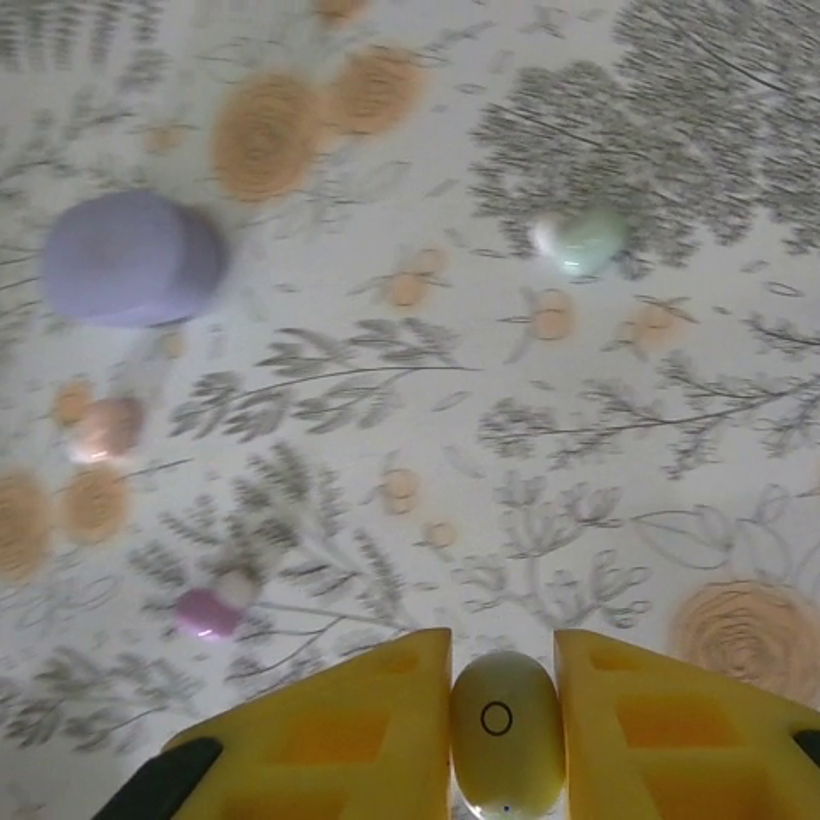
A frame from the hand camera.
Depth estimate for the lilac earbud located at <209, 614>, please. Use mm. 205 millimeters
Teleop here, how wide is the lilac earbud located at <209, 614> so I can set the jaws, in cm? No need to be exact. 2 centimeters
